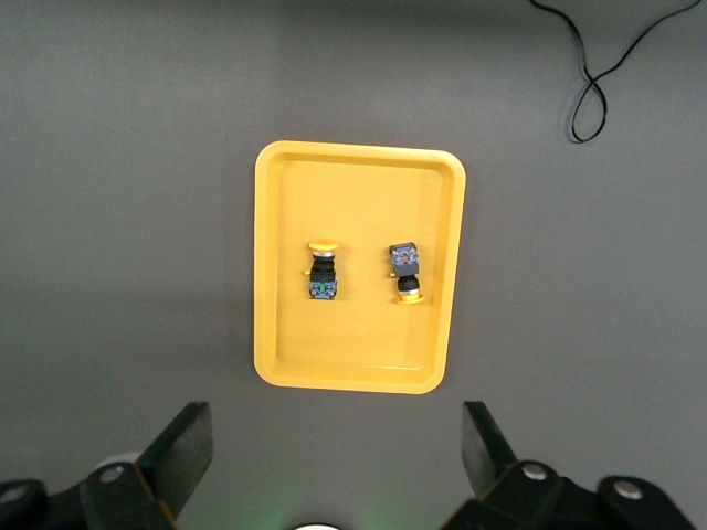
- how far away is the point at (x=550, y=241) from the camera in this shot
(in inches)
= 22.9
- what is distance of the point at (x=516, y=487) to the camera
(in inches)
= 3.9
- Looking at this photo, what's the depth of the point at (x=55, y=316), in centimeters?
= 61.6
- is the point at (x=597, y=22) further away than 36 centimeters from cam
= yes
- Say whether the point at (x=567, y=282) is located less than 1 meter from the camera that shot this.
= yes
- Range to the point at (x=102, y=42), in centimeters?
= 53.6
